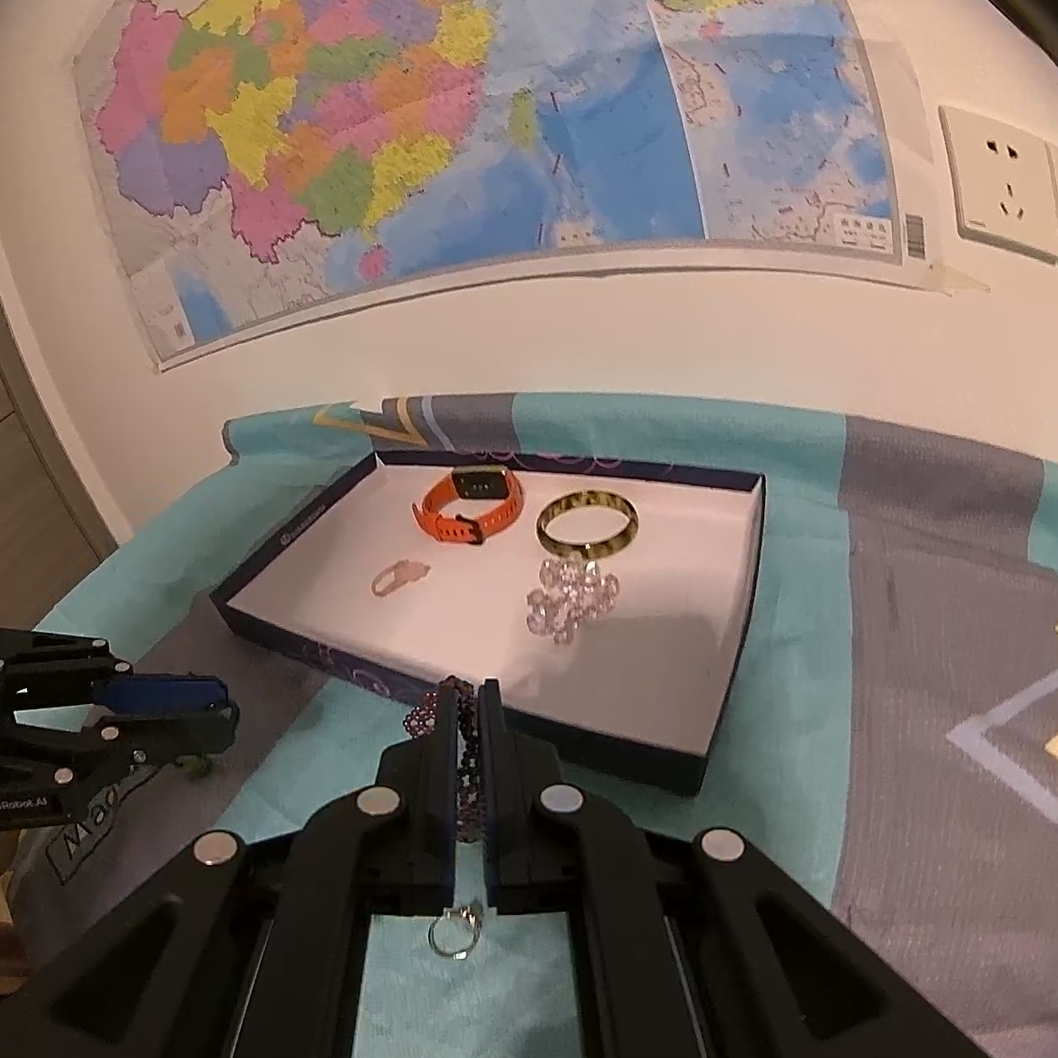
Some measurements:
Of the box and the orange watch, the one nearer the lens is the box.
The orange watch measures 0.070 metres across.
